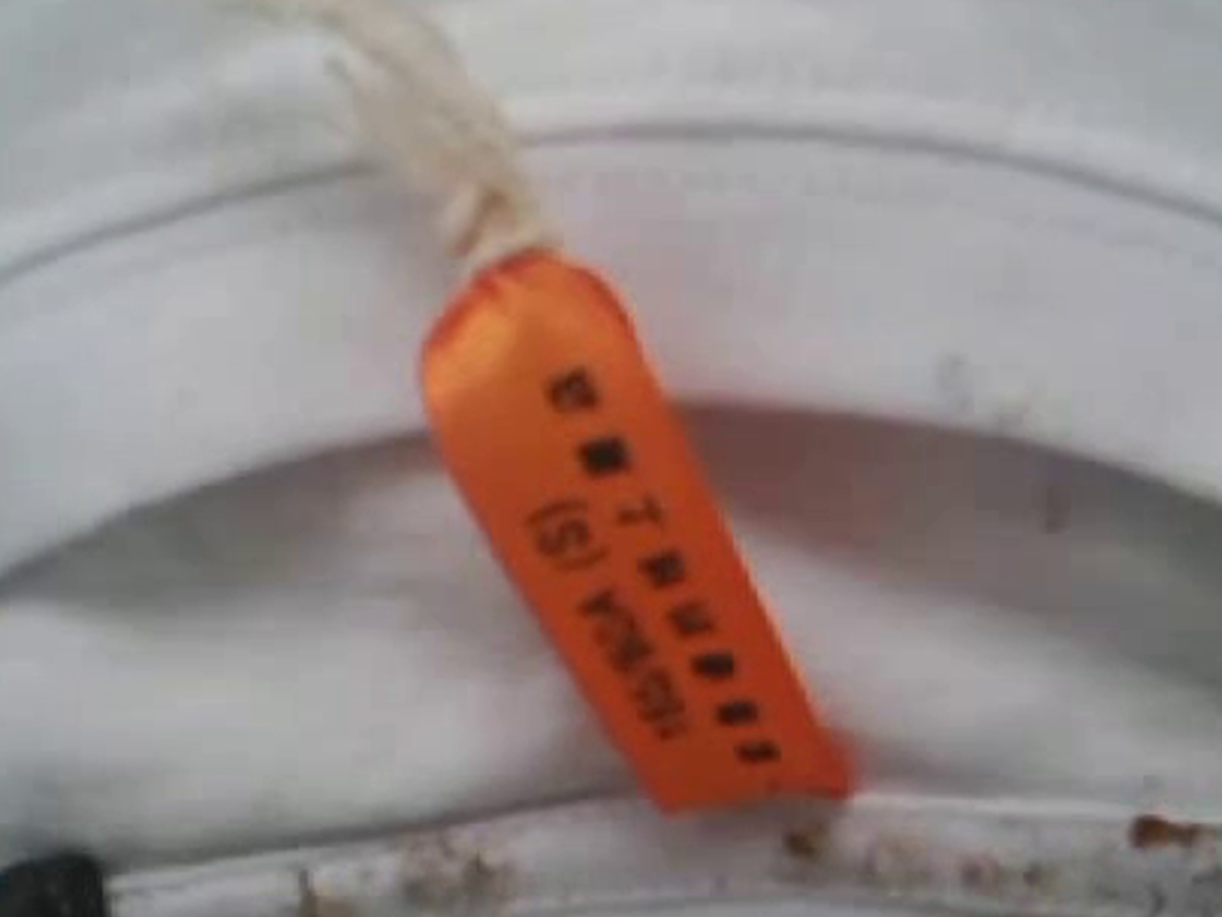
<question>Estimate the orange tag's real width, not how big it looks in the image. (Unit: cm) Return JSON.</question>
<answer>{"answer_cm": 1.3}</answer>
